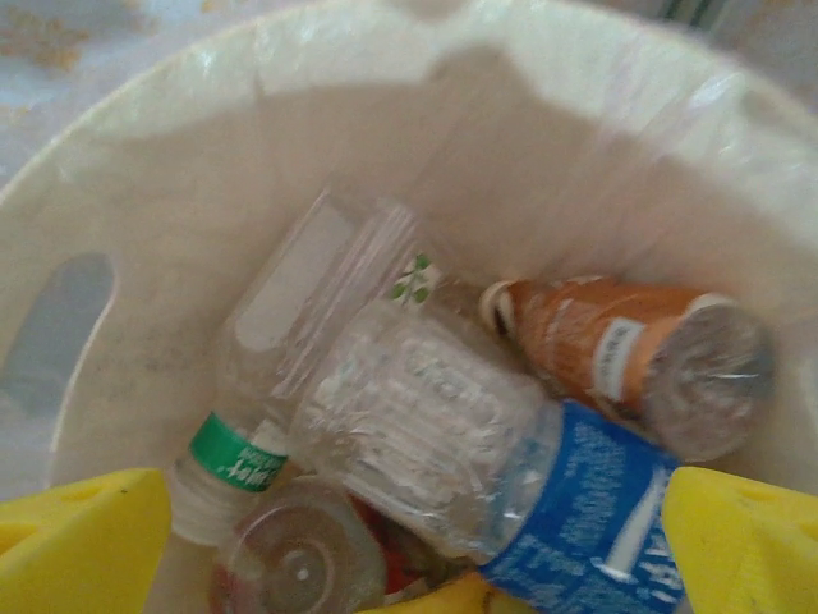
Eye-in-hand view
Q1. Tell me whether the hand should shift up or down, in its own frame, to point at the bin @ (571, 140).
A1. Up.

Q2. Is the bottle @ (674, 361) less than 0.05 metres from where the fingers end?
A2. No.

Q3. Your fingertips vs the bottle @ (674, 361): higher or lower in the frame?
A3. Lower.

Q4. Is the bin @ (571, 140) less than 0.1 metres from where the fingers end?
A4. No.

